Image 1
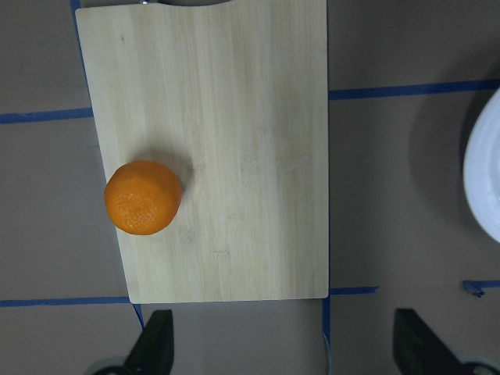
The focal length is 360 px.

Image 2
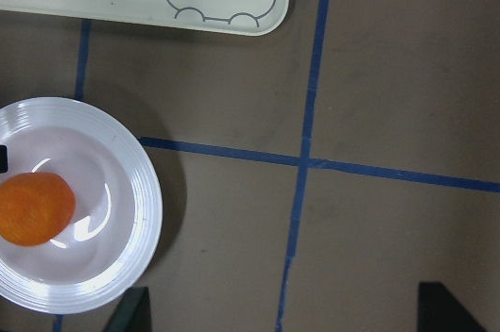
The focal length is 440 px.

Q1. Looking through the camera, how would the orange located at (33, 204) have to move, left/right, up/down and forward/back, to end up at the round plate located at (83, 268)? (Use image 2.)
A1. Right by 1.0 inches, down by 3.1 inches and forward by 2.3 inches.

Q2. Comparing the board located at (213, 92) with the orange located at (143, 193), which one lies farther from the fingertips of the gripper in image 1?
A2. The board.

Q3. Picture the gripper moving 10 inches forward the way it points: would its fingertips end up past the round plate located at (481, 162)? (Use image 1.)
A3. Yes.

